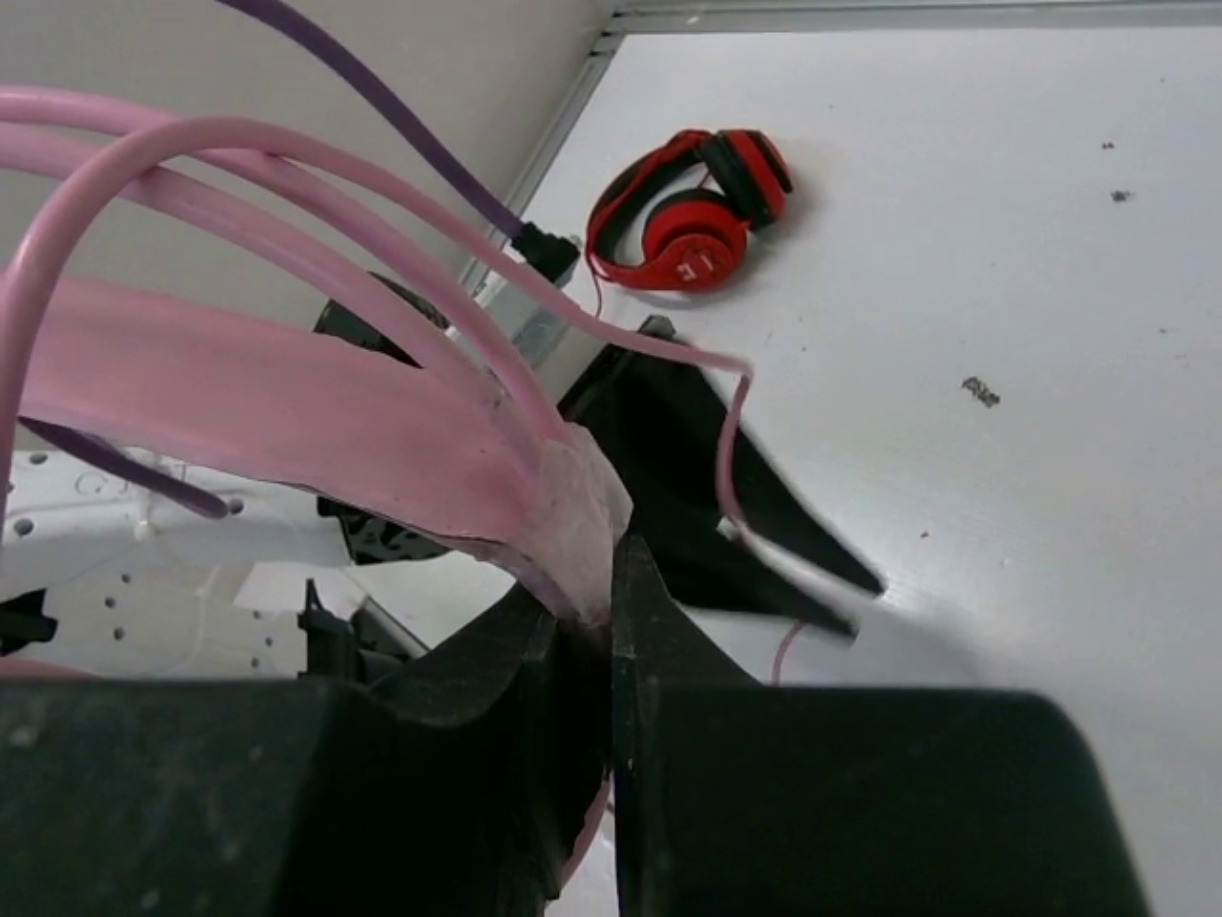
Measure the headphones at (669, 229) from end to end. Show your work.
Physical size ≈ 16.7 cm
Edge pixels: (623, 285), (753, 130)
Size in the image = √((753 − 623)² + (285 − 130)²) = 202 px
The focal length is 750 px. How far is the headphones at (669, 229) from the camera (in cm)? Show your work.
Distance from the camera = focal length × physical size / size in the image = 750 × 16.7 / 202 = 62.0 cm
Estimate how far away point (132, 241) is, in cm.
67.0
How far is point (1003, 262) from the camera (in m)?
0.55
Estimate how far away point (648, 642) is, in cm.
8.9
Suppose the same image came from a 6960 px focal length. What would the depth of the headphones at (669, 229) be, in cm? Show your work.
Distance from the camera = focal length × physical size / size in the image = 6960 × 16.7 / 202 = 575.4 cm
